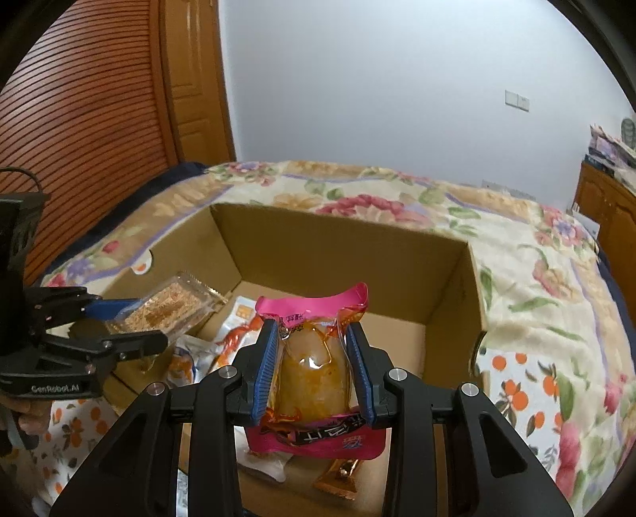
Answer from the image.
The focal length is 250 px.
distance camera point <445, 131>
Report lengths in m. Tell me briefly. 1.146 m, roughly.
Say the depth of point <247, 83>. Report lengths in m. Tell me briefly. Depth: 1.370 m.
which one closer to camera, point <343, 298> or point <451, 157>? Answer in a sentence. Point <343, 298> is closest.
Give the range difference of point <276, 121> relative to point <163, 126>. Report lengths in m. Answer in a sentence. Point <276, 121> is farther by 0.855 m.
